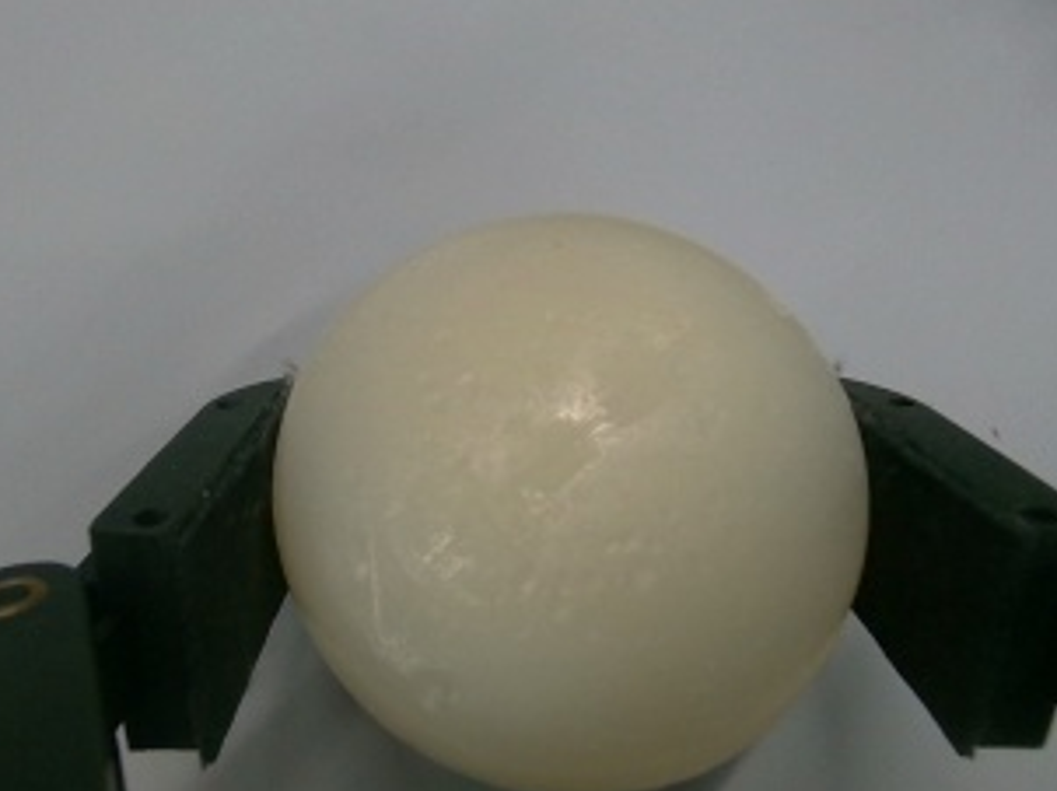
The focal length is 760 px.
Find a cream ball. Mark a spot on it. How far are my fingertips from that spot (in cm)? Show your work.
Where the fingertips would meet: at (545, 428), depth: about 11.2 cm
Cream ball: at (572, 477), depth: about 6.8 cm
Forward = object depth - fingertip depth = 6.8 - 11.2 = -4.4 cm
Right of the fingertips: about -0.2 cm
Down from the fingertips: about 0.2 cm
Total distance = sqrt(forward^2 + right^2 + down^2) = sqrt((-4.4)^2 + (-0.2)^2 + 0.2^2) = 4.4 cm
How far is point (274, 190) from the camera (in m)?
0.137
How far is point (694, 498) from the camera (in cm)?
6.8
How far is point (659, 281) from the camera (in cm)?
7.8
